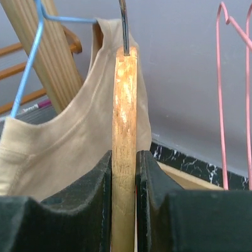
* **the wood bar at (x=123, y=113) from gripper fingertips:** 0.046 metres.
